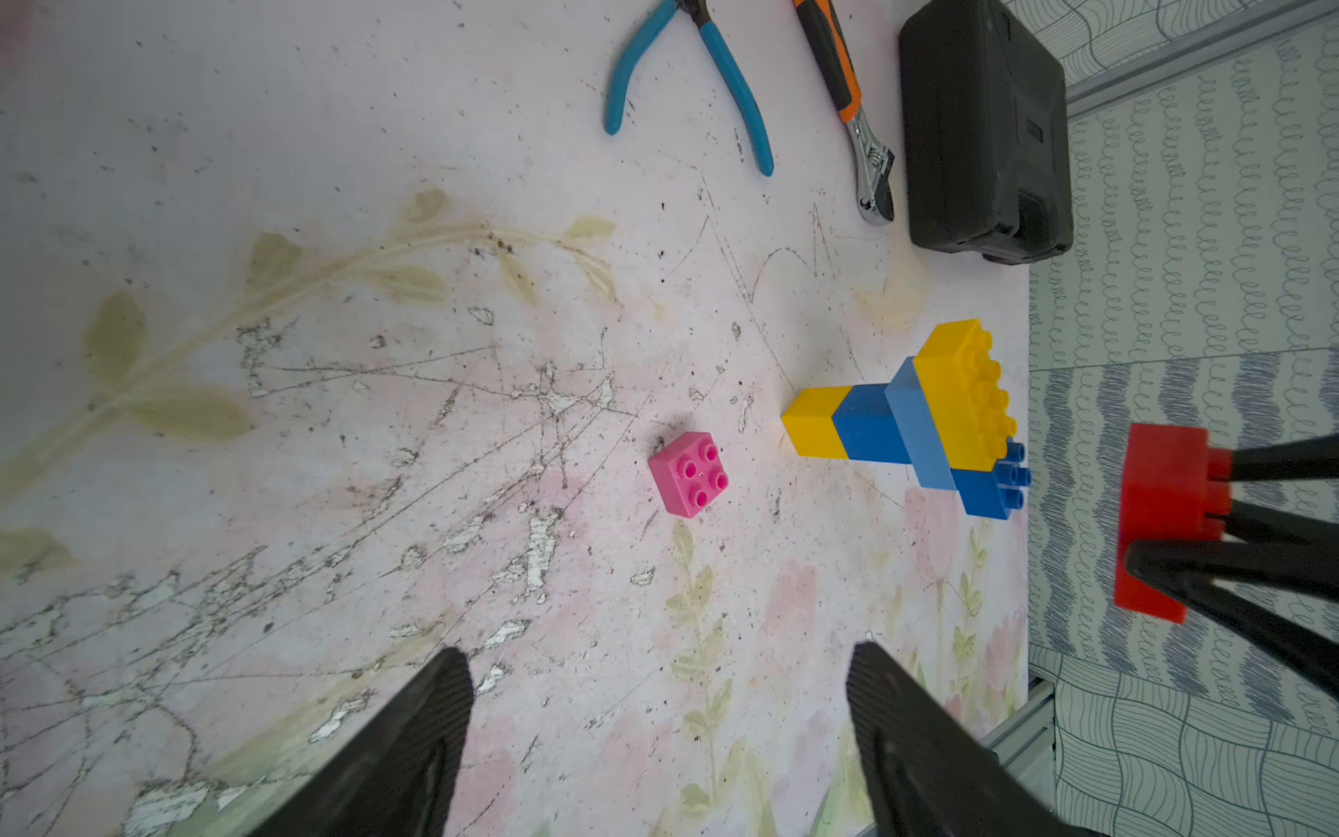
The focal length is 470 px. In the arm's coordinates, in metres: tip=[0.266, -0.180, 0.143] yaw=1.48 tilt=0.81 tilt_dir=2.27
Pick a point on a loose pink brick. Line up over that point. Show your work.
Loose pink brick: at (688, 472)
Going straight down, the gripper lands at: (478, 556)
Gap right in the image: about 0.097 m
Gap up in the image: about 0.031 m
Image right, in the arm's axes = (cos(yaw), sin(yaw)) = (cos(1.48), sin(1.48)) = (0.091, 0.996)
Image up, in the arm's axes = (-sin(yaw), cos(yaw)) = (-0.996, 0.091)
Move = gap right * image right + gap up * image up = 0.097 * (0.091, 0.996) + 0.031 * (-0.996, 0.091) = (-0.022, 0.099) m
Goal = tip + move = (0.266, -0.180) + (-0.022, 0.099) = (0.244, -0.081) m
Length of the move = sqrt((-0.022)^2 + 0.099^2) = 0.101 m
Lined up before the move (within 0.02 m)? 0.101 >= 0.02, so no
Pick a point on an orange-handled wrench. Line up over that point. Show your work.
Orange-handled wrench: at (845, 95)
Going straight down, the gripper lands at: (478, 556)
Gap right in the image: about 0.248 m
Gap up in the image: about 0.283 m
Image right, in the arm's axes = (cos(yaw), sin(yaw)) = (cos(1.48), sin(1.48)) = (0.091, 0.996)
Image up, in the arm's axes = (-sin(yaw), cos(yaw)) = (-0.996, 0.091)
Move = gap right * image right + gap up * image up = 0.248 * (0.091, 0.996) + 0.283 * (-0.996, 0.091) = (-0.259, 0.273) m
Goal = tip + move = (0.266, -0.180) + (-0.259, 0.273) = (0.007, 0.093) m
Length of the move = sqrt((-0.259)^2 + 0.273^2) = 0.376 m
Lined up before the move (within 0.02 m)? 0.376 >= 0.02, so no
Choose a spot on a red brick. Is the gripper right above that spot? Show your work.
Red brick: at (1166, 507)
Going straight down, the gripper lands at: (478, 556)
Gap right in the image: about 0.169 m
Gap up in the image: about 0.023 m
Image right, in the arm's axes = (cos(yaw), sin(yaw)) = (cos(1.48), sin(1.48)) = (0.091, 0.996)
Image up, in the arm's axes = (-sin(yaw), cos(yaw)) = (-0.996, 0.091)
Move = gap right * image right + gap up * image up = 0.169 * (0.091, 0.996) + 0.023 * (-0.996, 0.091) = (-0.008, 0.170) m
Goal = tip + move = (0.266, -0.180) + (-0.008, 0.170) = (0.258, -0.010) m
Length of the move = sqrt((-0.008)^2 + 0.170^2) = 0.170 m
Lined up (within 0.02 m)? 0.170 >= 0.02, so no
